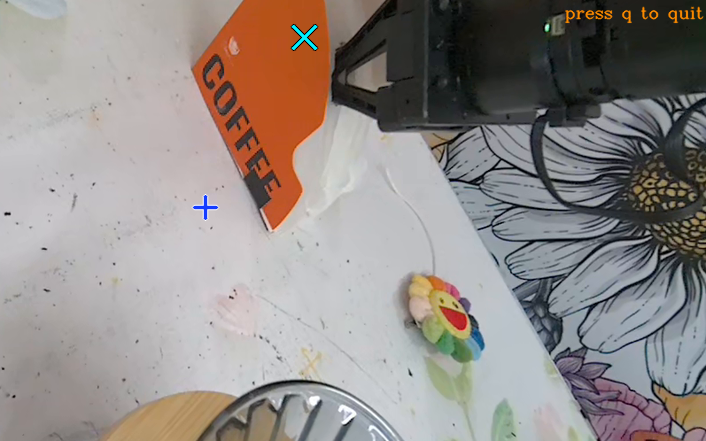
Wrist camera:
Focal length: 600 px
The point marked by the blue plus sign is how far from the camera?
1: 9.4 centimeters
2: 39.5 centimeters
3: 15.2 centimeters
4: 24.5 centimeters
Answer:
2
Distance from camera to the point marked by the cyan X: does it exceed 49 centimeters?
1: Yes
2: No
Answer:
2
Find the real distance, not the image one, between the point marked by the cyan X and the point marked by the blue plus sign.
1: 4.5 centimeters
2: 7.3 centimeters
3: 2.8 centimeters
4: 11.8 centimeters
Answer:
4
